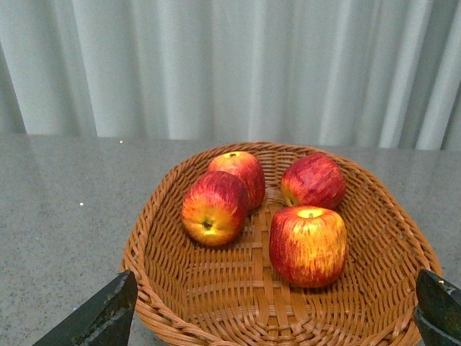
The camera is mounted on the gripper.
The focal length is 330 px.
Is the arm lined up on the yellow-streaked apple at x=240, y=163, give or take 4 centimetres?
no
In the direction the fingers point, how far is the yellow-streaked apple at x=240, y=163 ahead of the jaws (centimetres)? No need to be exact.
27 centimetres
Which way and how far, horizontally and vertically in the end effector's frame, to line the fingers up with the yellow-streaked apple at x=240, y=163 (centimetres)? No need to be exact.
left: 1 centimetre; down: 8 centimetres
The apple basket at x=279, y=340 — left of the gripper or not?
no
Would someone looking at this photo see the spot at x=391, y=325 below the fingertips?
yes
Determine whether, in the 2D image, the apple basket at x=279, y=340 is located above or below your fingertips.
below
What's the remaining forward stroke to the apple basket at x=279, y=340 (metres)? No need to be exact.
0.09 metres
